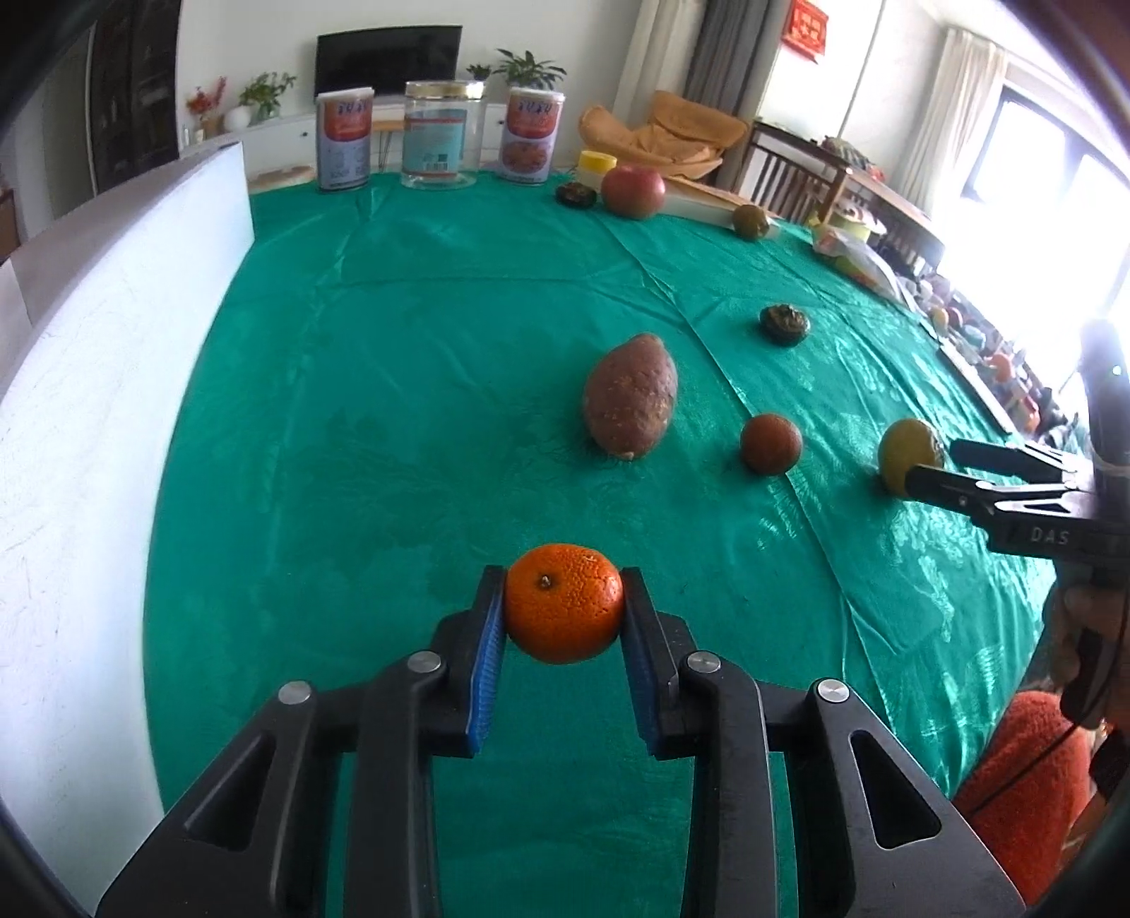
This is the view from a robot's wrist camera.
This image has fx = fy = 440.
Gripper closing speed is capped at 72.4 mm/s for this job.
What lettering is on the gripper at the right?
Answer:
White letters reading DAS
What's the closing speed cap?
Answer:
The gripper closing speed is capped at 72.4 mm/s.
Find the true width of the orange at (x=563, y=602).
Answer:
3.0 cm.
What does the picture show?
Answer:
A black gripper holds an orange citrus fruit above a green cloth with other produce and containers on it, while a second gripper at the right reaches a yellowish fruit in a bright living room.
